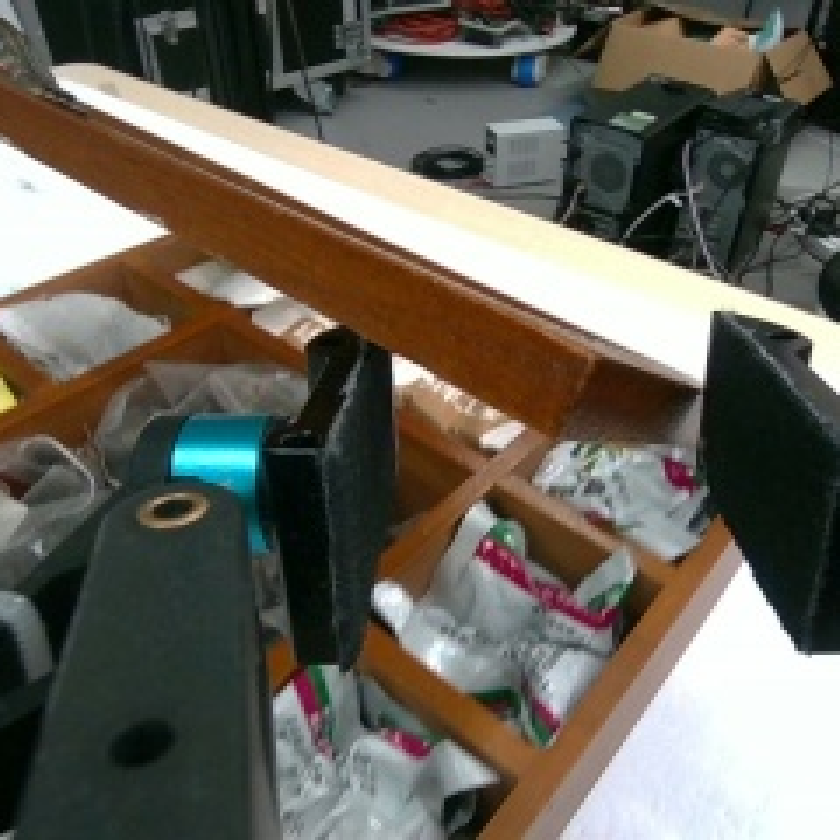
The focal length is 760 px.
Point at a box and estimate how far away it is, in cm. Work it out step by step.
Position in the image: (677, 43)
Opposite edges: (606, 44), (819, 59)
Apparent size = sqrt((819 - 606)^2 + (59 - 44)^2) = 214 px
Actual size: about 65.6 cm
Depth = focal length * actual size / apparent size = 760 * 65.6 / 214 = 233.0 cm
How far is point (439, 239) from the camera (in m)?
0.44
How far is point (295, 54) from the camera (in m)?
2.28
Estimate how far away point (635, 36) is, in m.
2.37
